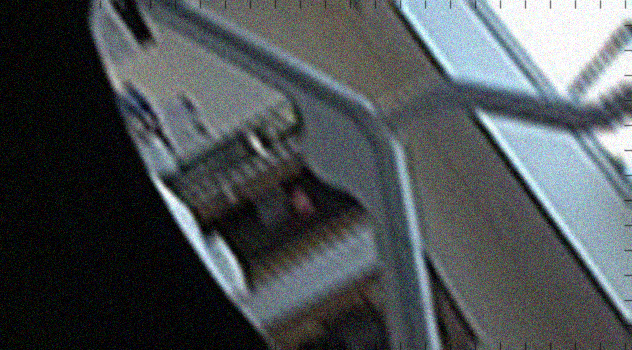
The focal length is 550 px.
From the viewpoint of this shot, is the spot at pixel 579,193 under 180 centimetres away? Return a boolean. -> false
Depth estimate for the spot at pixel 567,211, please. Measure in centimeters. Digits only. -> 356
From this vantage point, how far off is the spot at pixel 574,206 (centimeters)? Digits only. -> 357
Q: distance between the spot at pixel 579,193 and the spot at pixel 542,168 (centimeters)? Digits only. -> 27
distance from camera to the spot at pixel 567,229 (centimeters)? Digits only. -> 353
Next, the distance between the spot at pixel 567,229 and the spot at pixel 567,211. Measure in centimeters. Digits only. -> 12
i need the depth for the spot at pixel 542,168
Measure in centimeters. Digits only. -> 365
